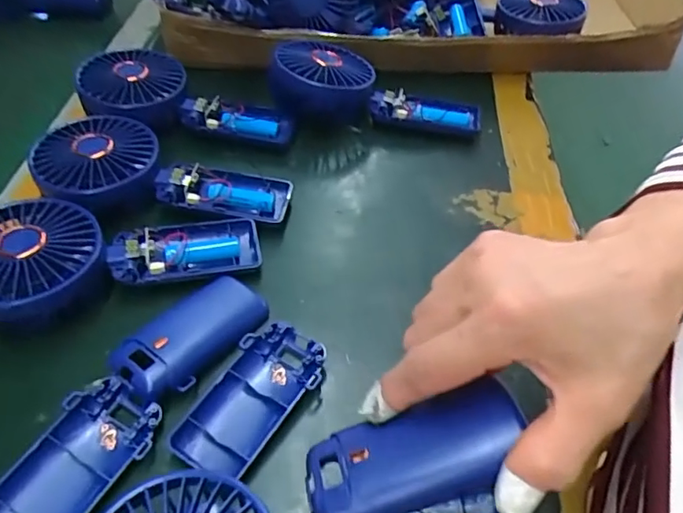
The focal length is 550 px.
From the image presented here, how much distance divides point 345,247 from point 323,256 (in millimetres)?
19

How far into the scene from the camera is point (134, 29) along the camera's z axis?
0.61 m

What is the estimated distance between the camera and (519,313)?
0.19 meters

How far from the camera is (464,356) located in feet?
0.67

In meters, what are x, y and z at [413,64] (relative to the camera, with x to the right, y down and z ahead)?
(0.070, -0.188, 0.535)

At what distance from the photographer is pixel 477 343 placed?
201mm

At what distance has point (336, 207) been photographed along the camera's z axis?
0.42 metres

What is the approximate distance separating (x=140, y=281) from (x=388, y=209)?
186 mm

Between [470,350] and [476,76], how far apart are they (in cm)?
41.9

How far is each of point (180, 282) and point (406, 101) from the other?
0.831 ft

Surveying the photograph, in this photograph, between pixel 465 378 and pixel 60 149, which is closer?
pixel 465 378

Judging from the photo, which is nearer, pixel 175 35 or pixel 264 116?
pixel 264 116

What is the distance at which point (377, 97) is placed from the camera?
0.47 m

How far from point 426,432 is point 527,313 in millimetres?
67

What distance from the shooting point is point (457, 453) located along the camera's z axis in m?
0.21

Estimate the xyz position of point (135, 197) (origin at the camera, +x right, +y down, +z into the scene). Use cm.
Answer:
(-14.9, -4.2, 39.6)

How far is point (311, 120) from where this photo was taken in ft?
1.55

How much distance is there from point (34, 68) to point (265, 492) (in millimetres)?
678

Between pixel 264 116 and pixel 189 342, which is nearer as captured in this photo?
pixel 189 342

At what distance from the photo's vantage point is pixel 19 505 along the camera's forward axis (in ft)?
0.87

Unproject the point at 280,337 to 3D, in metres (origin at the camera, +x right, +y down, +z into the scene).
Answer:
(-0.036, 0.048, 0.326)

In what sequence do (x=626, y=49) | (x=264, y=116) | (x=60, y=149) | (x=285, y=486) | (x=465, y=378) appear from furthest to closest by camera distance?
(x=626, y=49), (x=264, y=116), (x=60, y=149), (x=285, y=486), (x=465, y=378)

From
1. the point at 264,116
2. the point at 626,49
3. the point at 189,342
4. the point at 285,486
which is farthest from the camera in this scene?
the point at 626,49
